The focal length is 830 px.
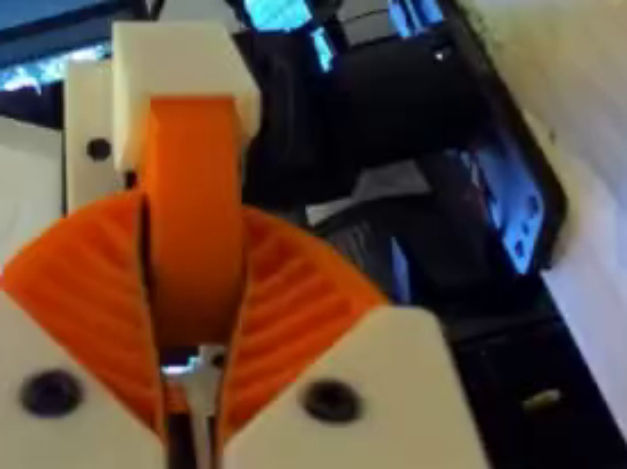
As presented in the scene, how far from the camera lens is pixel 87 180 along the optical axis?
0.857ft

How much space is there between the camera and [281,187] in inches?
15.35

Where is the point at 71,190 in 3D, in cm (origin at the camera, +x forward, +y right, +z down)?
(26.4, -7.9, -1.4)

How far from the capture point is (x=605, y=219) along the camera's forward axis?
1.159ft

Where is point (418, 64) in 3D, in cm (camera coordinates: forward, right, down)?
(42.6, 5.1, -8.6)

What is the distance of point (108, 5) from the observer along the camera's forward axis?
356.9 cm

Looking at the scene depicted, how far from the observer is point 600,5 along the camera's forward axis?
0.30 metres

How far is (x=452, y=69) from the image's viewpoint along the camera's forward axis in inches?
16.73

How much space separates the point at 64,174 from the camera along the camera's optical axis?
0.28 meters

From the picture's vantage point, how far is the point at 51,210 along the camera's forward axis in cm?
29.5

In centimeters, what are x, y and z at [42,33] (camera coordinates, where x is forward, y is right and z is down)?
(355.3, -121.1, -90.4)

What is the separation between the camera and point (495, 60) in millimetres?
416
